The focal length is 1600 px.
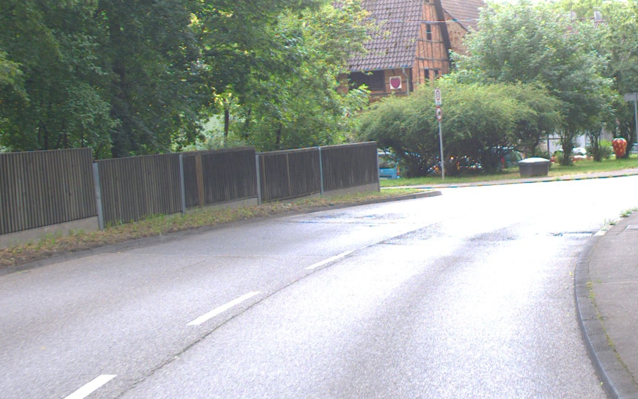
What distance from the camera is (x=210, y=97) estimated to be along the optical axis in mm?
32926

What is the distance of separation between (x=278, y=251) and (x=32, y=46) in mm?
4571

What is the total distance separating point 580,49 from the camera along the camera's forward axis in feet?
227

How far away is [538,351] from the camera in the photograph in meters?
12.1

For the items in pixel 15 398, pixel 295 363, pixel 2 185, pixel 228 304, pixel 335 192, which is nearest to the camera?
pixel 15 398

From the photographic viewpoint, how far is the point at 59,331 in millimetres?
13474

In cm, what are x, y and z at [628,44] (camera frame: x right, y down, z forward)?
(1493, -742, 7713)

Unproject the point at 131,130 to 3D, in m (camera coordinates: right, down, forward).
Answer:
(-3.30, -1.21, 28.30)

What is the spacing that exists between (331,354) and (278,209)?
19.0 metres

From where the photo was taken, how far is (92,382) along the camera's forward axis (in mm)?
10438

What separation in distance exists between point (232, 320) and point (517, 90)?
171ft

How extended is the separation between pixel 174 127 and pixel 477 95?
32.8 m

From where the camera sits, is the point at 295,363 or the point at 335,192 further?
the point at 335,192

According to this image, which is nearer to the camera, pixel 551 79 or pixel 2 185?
pixel 2 185

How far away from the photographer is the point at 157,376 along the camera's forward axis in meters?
10.8

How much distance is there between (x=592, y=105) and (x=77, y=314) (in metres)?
55.6

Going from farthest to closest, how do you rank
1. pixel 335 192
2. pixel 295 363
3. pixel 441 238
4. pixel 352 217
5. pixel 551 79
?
pixel 551 79 → pixel 335 192 → pixel 352 217 → pixel 441 238 → pixel 295 363

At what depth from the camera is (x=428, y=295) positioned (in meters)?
16.3

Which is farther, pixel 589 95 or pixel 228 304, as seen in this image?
pixel 589 95

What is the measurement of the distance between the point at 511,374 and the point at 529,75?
58554 millimetres

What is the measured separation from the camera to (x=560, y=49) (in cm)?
6773

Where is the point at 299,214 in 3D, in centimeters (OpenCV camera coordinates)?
(-37, 30, 3132)

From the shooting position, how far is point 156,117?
31128 millimetres
